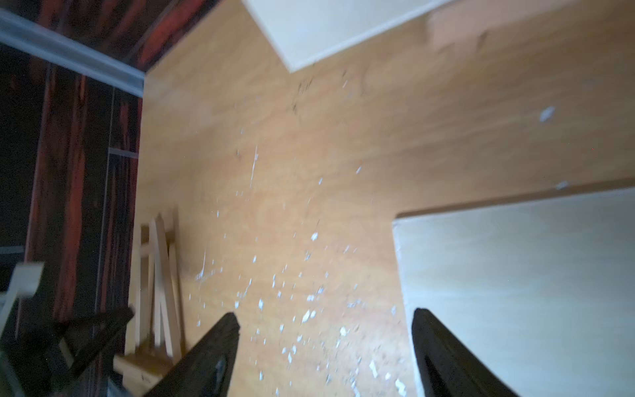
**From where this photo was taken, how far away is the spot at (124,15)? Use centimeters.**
That's 47.4 cm.

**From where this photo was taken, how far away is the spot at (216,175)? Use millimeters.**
Roughly 358 mm.

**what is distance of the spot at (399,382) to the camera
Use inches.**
That's 7.2 in.

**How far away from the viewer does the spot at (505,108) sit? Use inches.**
Roughly 6.3 in from the viewpoint.

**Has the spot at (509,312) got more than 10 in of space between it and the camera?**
no

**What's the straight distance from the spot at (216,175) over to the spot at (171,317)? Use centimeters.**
I get 24.0 cm.

